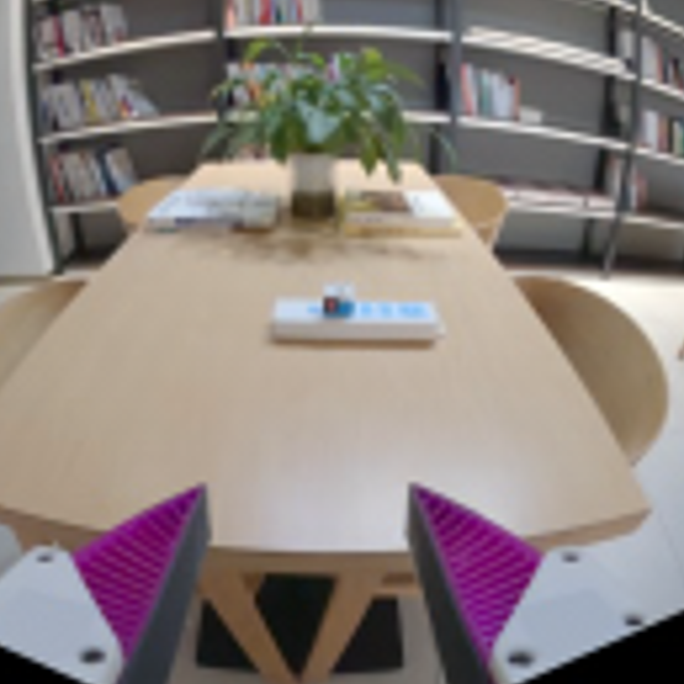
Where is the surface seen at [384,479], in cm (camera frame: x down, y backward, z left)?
(11.7, -38.4, -3.7)

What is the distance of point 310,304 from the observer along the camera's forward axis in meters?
0.56

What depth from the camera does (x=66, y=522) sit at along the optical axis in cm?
31.5

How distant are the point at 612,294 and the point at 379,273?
2.19 metres

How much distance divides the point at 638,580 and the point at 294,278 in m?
1.20

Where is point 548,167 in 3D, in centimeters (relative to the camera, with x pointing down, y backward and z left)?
(-101.0, -242.3, -125.1)

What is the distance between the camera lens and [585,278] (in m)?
2.43

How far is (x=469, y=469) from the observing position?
0.39 meters

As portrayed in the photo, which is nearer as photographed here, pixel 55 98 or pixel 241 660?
pixel 241 660

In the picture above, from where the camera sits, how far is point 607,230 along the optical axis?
258.6 cm

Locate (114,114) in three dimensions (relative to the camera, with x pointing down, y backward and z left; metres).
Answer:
(-1.163, -1.962, 1.155)

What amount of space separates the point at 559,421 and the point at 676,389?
169.4cm

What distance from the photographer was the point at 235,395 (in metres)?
0.46

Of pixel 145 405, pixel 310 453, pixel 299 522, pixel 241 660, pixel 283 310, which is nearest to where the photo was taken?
pixel 299 522

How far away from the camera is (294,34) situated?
1940mm

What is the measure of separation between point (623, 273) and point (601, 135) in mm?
849

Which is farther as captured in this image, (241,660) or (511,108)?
(511,108)

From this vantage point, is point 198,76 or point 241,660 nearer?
point 241,660

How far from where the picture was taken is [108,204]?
2.12 meters

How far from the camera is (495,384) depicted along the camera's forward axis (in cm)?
49.0

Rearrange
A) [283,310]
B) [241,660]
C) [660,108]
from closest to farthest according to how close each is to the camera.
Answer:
[283,310] < [241,660] < [660,108]

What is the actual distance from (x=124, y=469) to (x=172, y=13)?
240.6 centimetres

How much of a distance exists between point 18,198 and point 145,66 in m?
1.01
